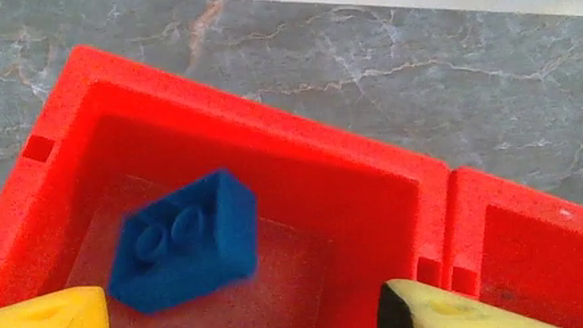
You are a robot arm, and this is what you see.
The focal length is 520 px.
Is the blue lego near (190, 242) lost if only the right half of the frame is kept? yes
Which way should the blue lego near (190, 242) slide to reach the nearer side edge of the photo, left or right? left
